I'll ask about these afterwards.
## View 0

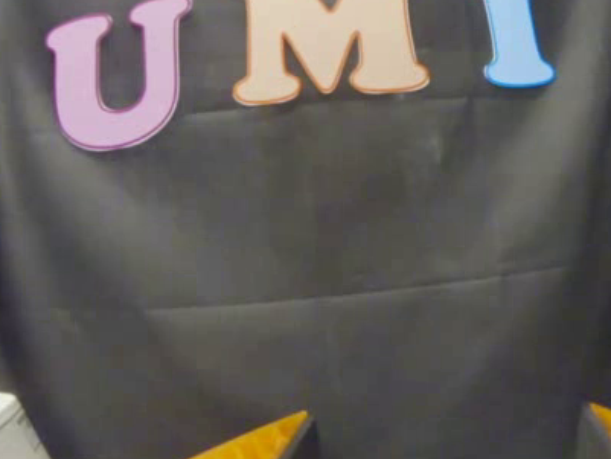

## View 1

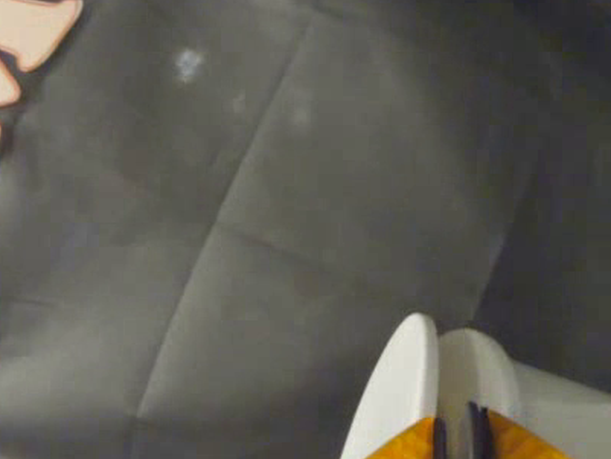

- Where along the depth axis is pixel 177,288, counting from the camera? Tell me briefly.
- Roughly 65.8 cm.
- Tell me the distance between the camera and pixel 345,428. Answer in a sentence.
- The depth is 63.6 cm.
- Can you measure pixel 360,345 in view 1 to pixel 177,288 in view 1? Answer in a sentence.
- It comes to 25.8 cm.
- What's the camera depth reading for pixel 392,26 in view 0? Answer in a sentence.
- That's 85.7 cm.
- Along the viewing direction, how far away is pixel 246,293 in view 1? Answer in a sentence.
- That's 65.0 cm.
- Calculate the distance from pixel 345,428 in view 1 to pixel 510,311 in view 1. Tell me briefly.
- Estimated: 29.2 cm.
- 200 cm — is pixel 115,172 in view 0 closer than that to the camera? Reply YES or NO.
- YES
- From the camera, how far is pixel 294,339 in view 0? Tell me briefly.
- About 87.1 cm from the camera.
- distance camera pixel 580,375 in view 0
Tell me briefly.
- Maybe 86.2 cm.
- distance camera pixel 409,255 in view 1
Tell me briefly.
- Maybe 63.7 cm.
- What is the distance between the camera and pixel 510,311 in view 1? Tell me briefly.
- 62.3 cm.
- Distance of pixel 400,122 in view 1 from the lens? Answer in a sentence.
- It's 64.4 cm away.
